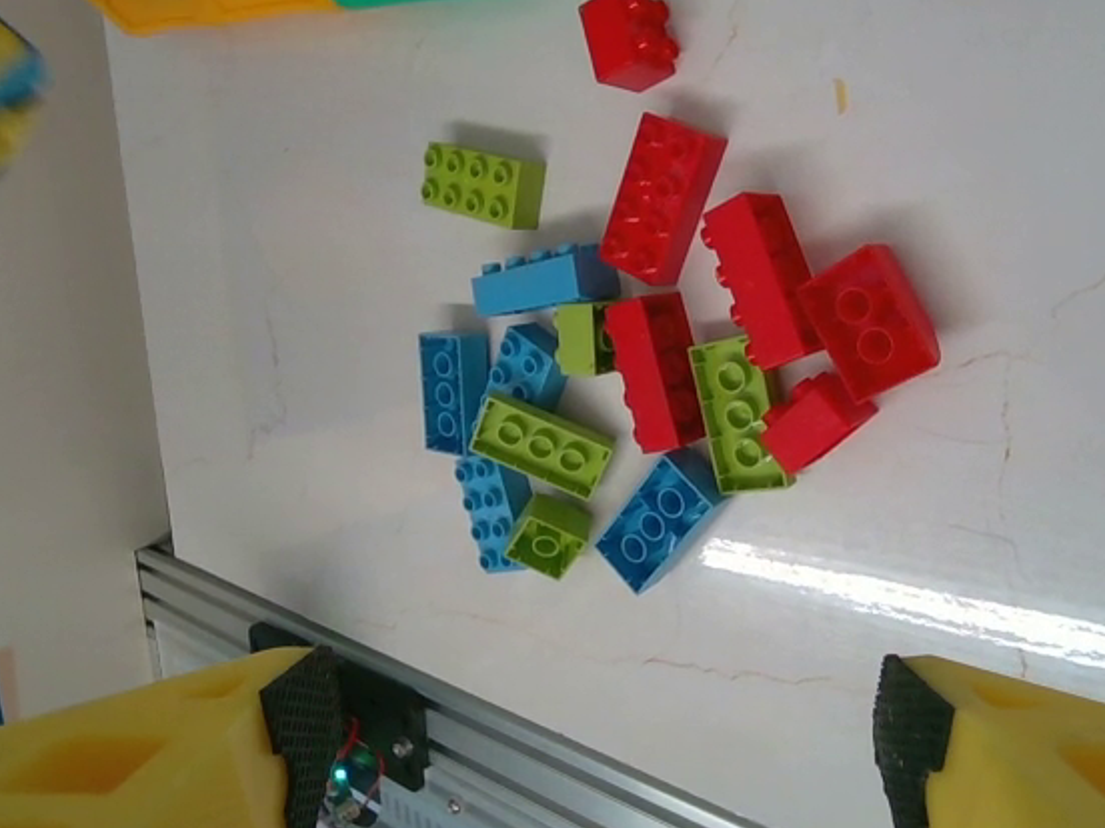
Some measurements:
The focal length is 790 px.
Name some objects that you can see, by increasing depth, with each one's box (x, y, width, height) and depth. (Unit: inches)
red toy brick: [799, 244, 142, 156], 10.9 in
red toy brick: [761, 372, 116, 102], 11.0 in
red toy brick: [703, 192, 120, 178], 11.2 in
red toy brick: [601, 112, 126, 174], 12.4 in
red toy brick: [607, 292, 98, 160], 12.6 in
lime green toy brick: [689, 336, 104, 158], 12.8 in
blue toy brick: [472, 244, 149, 72], 13.2 in
lime green toy brick: [555, 302, 60, 74], 13.4 in
blue toy brick: [597, 450, 128, 144], 13.6 in
lime green toy brick: [420, 142, 126, 88], 14.5 in
blue toy brick: [486, 324, 81, 88], 14.8 in
lime green toy brick: [470, 392, 145, 108], 14.9 in
lime green toy brick: [506, 496, 87, 82], 15.1 in
blue toy brick: [456, 456, 76, 118], 15.9 in
blue toy brick: [418, 332, 72, 124], 16.1 in

